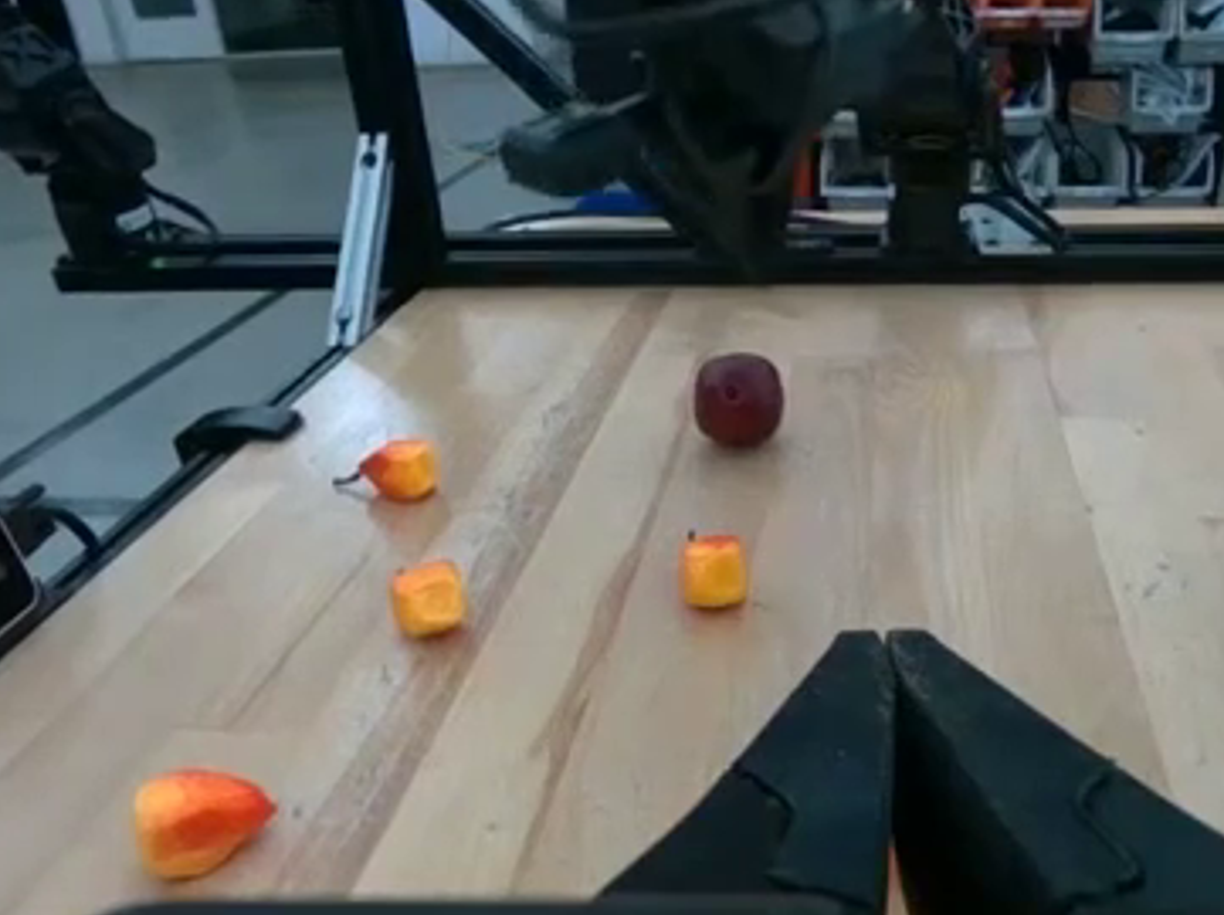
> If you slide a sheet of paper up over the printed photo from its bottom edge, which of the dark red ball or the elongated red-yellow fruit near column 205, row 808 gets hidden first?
the elongated red-yellow fruit
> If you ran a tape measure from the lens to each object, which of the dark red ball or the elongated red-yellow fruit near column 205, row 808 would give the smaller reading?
the elongated red-yellow fruit
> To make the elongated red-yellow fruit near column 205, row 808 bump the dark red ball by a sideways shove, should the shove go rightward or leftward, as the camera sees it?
rightward
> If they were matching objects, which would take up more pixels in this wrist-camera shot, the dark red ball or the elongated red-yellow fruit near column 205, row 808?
the elongated red-yellow fruit
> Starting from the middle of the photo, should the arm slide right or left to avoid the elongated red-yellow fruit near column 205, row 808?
right
